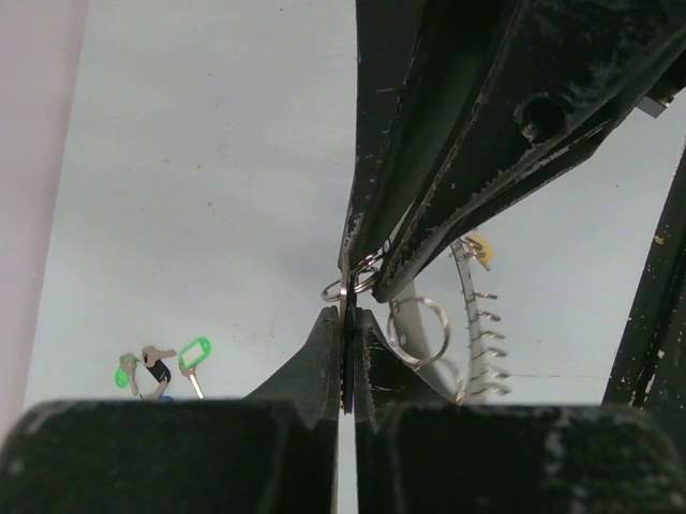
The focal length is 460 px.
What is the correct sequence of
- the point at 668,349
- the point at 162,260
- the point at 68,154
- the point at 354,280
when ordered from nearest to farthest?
1. the point at 354,280
2. the point at 668,349
3. the point at 162,260
4. the point at 68,154

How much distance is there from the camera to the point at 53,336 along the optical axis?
2.145ft

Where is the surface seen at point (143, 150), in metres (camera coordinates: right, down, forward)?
(-0.246, -0.132, 0.574)

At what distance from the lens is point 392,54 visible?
0.090 m

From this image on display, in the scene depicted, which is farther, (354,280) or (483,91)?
(354,280)

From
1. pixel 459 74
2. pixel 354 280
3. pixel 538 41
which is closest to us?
pixel 538 41

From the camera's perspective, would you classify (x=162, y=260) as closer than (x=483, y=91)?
No

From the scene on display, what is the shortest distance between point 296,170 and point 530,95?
413 millimetres

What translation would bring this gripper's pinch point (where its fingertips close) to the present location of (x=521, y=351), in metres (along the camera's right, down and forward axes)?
(0.148, 0.060, 0.233)

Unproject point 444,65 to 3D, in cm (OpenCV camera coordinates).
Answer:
(2.0, -3.7, 8.9)

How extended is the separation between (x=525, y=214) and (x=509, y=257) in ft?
0.125

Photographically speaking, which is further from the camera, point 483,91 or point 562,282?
point 562,282

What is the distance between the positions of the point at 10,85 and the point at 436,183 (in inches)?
26.19

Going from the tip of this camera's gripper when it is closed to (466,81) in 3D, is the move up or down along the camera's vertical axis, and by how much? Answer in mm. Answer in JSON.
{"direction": "up", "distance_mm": 55}

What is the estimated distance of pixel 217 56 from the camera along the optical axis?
52.3 cm

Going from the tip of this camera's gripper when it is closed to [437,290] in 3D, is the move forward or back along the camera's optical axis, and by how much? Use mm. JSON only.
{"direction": "forward", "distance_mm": 264}

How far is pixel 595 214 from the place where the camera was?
35.7 cm

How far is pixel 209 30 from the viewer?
1.727 ft

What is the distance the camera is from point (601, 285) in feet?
1.167

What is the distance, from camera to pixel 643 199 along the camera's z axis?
1.124 feet

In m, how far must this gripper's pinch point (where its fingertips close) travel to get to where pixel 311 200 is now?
0.331

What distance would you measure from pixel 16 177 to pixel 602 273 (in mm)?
686

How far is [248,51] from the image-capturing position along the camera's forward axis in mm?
504

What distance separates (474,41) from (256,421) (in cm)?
8.1

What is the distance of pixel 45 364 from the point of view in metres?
0.662

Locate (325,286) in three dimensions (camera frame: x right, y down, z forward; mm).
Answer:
(-17, 30, 463)

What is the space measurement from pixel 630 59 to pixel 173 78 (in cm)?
57.6
